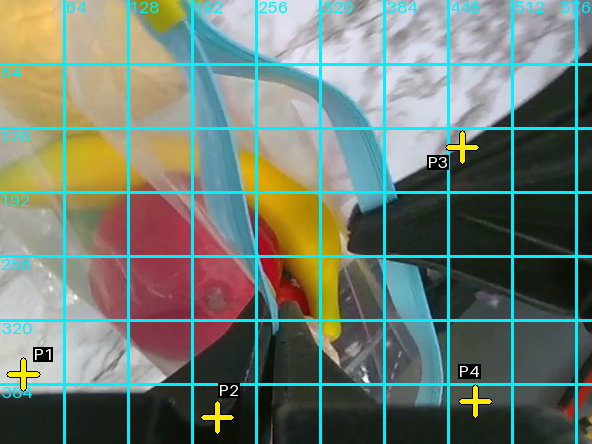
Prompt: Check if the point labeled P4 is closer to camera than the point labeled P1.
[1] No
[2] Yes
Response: 1

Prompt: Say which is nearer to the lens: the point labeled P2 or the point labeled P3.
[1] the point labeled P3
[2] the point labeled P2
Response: 2

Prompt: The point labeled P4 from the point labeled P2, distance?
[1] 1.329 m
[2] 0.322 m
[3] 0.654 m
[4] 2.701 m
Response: 3

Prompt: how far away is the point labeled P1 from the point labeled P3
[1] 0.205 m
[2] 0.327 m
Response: 2

